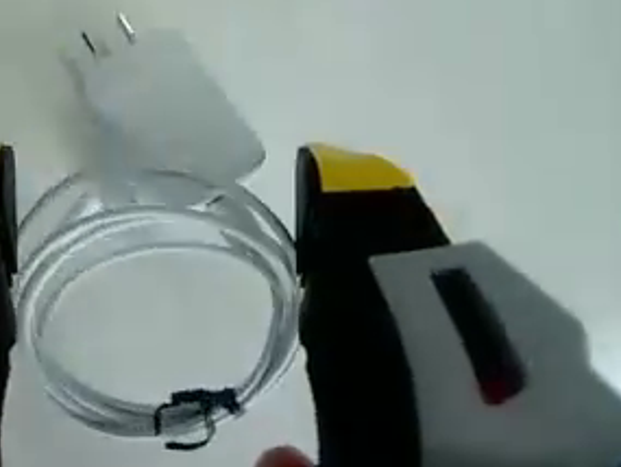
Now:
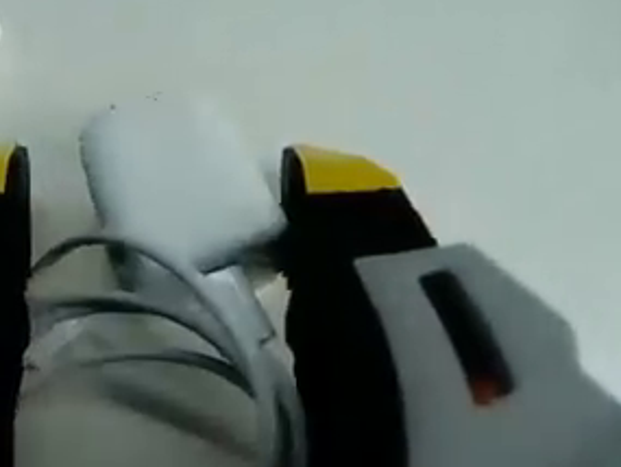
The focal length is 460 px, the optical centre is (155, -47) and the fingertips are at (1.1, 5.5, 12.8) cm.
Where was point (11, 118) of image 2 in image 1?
out of view
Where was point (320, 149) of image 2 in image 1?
[335, 148]
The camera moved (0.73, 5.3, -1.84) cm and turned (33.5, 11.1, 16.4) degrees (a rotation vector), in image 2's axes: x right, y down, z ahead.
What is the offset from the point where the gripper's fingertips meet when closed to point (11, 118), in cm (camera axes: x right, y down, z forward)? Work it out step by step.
Same point in image 1: out of view, so can't triangulate
Estimated depth ≈ 15.4 cm
Right of the camera ≈ -5.2 cm
Down from the camera ≈ 6.0 cm
From the fingertips = (right, down, depth) − fingertips = (-5.2, 6.0, 15.4) − (1.1, 5.5, 12.8) = (-6.3, 0.5, 2.6) cm
Between the fingers? no
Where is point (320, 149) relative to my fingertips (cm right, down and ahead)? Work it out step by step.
Same point in image 1: (335, 148)
Lens distortion: noticeable, but triangulation still works here
With the camera's turn undone = (335, 148) rotated by (-33.5, -11.1, -16.4) degrees = (421, 493)
Disparity in y = 493 − 149 = 344 px
Pixels from centre = 493 − (-47) = 540 px
Depth = (focal length × move down − pixels from centre × move ahead) ÷ disparity = (460 × 5.3 − 540 × (-1.84)) ÷ 344 = (2438 − (-993.6)) ÷ 344 = 3431.6 ÷ 344 = 10.0 cm
Right of the camera ≈ 4.0 cm
Down from the camera ≈ 4.8 cm
From the fingertips = (right, down, depth) − fingertips = (4.0, 4.8, 10.0) − (1.1, 5.5, 12.8) = (2.9, -0.7, -2.8) cm
Between the fingers? maybe
